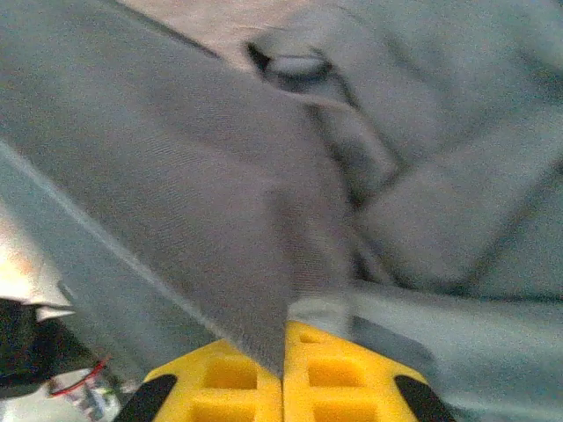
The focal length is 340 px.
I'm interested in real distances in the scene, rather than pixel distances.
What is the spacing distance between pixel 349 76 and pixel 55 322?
0.382 m

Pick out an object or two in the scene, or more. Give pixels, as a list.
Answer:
- shirt [211,229]

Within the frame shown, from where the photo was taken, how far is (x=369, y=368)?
66 mm

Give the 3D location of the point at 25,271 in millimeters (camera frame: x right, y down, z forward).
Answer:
(-468, 114, 615)

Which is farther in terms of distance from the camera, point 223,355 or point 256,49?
point 256,49

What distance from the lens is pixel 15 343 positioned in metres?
0.318

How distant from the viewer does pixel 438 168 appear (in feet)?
0.486

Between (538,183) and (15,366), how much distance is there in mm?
416

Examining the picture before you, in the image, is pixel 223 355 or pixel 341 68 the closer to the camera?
pixel 223 355

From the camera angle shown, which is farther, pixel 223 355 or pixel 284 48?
pixel 284 48

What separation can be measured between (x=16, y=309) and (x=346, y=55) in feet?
1.246

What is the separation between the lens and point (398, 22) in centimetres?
16.5

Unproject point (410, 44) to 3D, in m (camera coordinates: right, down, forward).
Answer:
(0.060, -0.079, 0.164)

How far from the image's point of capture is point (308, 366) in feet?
0.225

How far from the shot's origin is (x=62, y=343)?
1.169 feet

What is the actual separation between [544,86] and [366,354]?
0.378ft

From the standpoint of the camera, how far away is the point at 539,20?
117 mm

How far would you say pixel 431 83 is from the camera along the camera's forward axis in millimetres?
161
